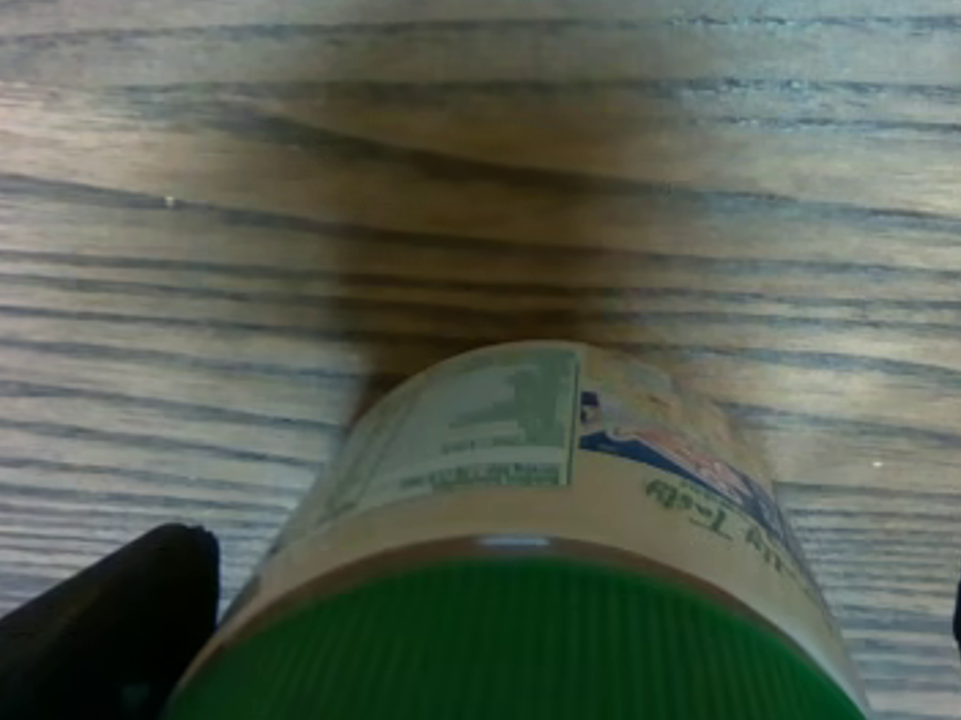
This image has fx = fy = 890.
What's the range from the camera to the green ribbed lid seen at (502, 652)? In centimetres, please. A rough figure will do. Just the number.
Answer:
6
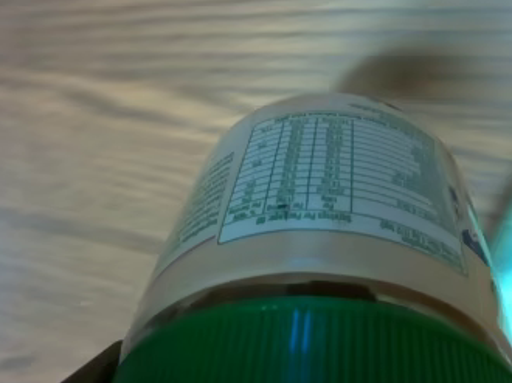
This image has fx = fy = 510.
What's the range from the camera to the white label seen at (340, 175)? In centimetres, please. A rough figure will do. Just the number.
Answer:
8
